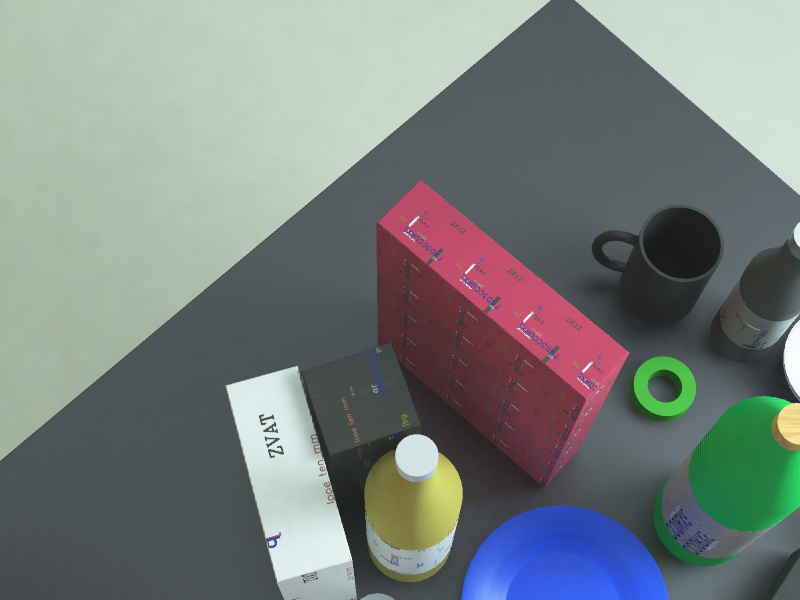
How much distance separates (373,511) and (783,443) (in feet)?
1.01

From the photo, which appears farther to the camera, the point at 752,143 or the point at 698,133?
the point at 752,143

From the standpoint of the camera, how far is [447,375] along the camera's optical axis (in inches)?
47.38

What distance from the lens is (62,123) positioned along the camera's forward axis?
2.31m

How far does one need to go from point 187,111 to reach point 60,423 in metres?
1.14

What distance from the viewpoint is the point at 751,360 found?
128.5cm

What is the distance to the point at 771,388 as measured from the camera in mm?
1283

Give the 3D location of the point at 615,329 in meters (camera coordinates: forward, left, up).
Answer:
(1.302, -0.206, -0.028)

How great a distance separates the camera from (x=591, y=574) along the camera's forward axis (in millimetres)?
1215

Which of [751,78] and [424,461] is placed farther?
[751,78]

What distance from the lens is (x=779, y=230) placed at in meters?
1.34

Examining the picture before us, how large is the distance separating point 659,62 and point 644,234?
1.18 metres

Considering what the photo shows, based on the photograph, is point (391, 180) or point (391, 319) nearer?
point (391, 319)

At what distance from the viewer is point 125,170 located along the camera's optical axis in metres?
2.28

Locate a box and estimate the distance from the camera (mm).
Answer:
(359, 417), 1049 mm

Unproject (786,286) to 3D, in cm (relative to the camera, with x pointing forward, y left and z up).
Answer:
(113.9, -32.2, 1.1)

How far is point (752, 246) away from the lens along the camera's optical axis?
1335mm

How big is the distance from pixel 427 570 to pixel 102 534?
29.6 centimetres
